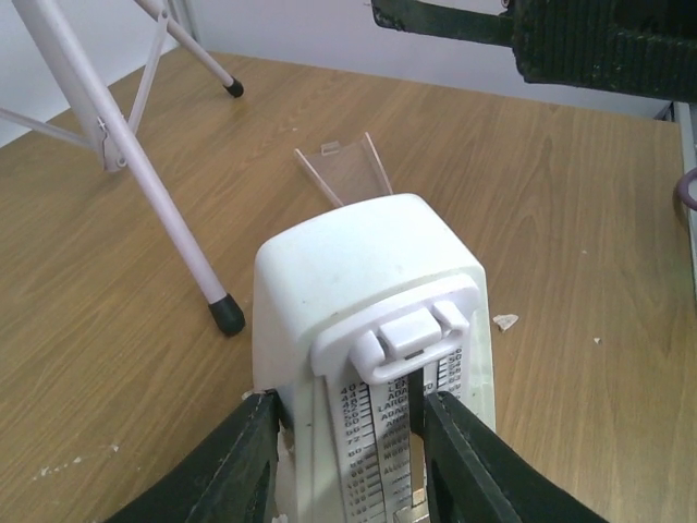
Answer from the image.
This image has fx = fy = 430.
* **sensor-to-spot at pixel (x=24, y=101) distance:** 0.533 meters.
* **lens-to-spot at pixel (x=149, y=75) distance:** 0.392 meters.
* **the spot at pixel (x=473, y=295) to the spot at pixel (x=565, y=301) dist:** 0.268 meters.
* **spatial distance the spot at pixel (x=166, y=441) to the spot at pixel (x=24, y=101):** 0.514 meters.
